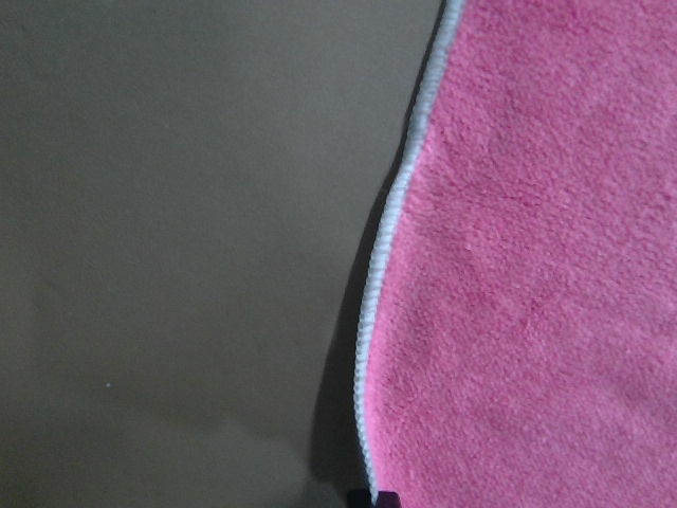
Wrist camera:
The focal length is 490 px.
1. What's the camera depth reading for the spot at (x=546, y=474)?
17.8 cm
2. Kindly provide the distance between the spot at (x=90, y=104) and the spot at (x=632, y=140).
18.2 cm
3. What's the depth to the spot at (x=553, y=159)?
16.9 cm
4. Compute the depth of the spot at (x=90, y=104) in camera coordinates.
15.8 cm
